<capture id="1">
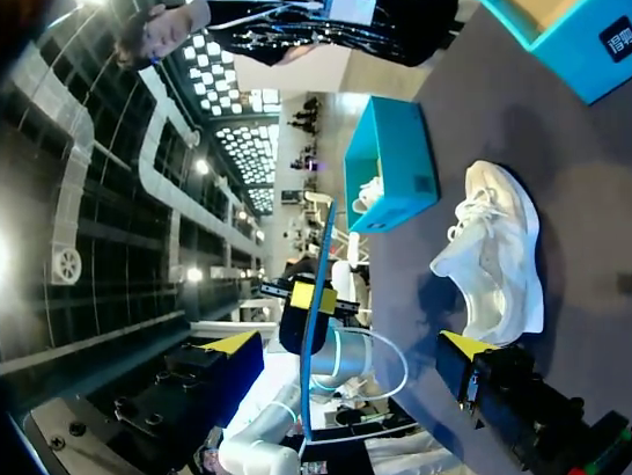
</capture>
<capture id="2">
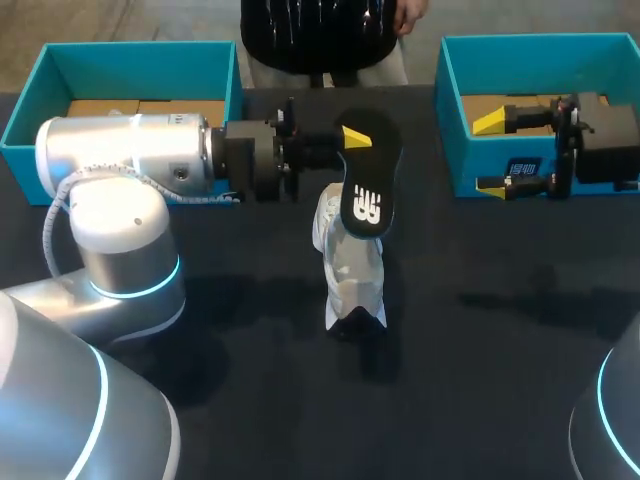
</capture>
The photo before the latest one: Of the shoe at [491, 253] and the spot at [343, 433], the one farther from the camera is the spot at [343, 433].
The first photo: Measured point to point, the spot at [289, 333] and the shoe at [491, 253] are 0.9 ft apart.
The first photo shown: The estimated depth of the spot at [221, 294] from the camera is 24.6 ft.
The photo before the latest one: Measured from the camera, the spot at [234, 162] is 24.9 ft away.
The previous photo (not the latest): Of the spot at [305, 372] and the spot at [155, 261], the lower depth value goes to the spot at [305, 372].
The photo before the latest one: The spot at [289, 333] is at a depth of 1.0 ft.
